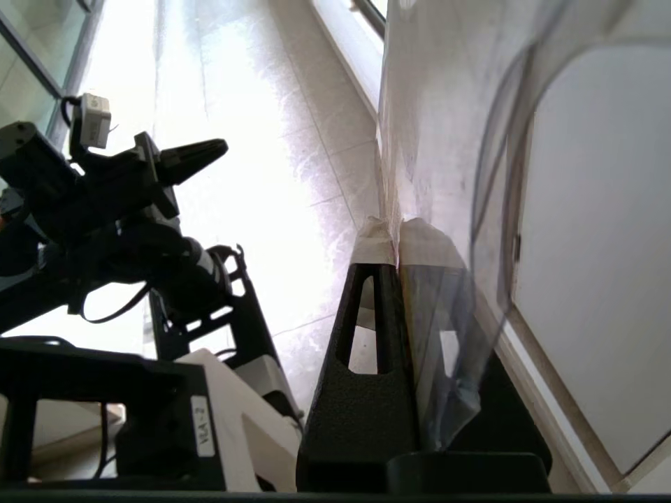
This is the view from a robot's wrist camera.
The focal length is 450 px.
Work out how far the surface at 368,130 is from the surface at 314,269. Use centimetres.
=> 84.9 cm
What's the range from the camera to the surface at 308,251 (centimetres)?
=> That's 194.2 cm.
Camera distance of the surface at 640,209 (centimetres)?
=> 58.7 cm.
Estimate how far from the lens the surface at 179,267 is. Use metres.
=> The depth is 0.463 m.
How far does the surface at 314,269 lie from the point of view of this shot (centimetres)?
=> I'd say 187.3 cm.
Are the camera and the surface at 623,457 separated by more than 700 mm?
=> yes
